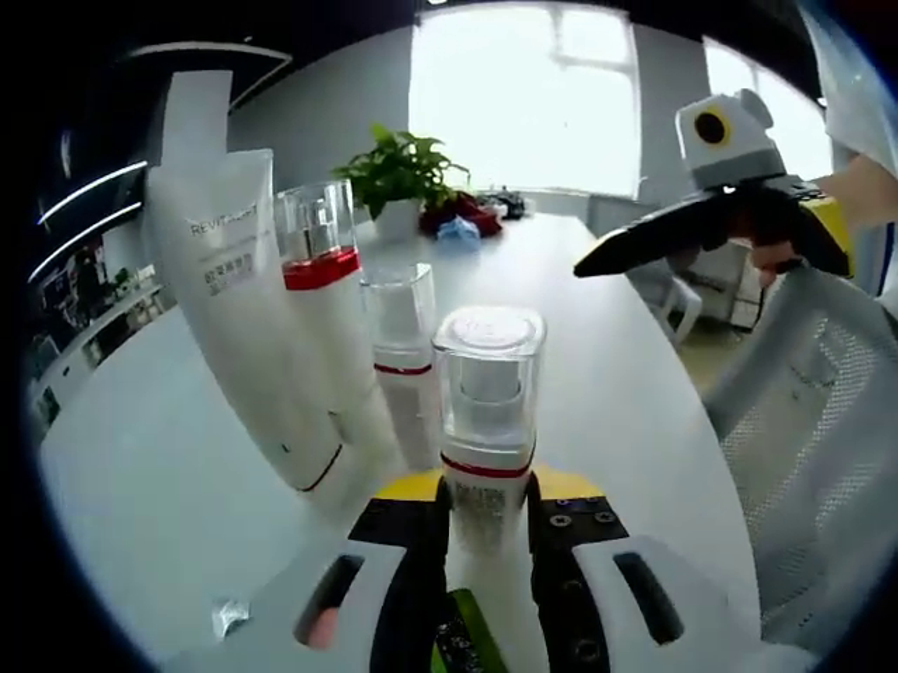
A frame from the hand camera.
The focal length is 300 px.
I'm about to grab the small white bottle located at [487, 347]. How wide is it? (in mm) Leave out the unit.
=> 28
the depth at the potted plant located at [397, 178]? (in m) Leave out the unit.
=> 0.666
